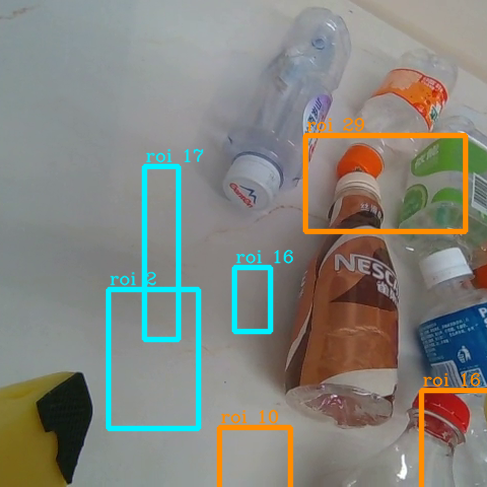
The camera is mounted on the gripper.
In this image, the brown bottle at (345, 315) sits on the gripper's right.
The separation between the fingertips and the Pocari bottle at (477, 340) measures 0.182 m.
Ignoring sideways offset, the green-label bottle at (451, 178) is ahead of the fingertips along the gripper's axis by 0.211 m.
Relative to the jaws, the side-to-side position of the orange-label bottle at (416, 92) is 0.105 m right.
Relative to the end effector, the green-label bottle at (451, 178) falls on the right.
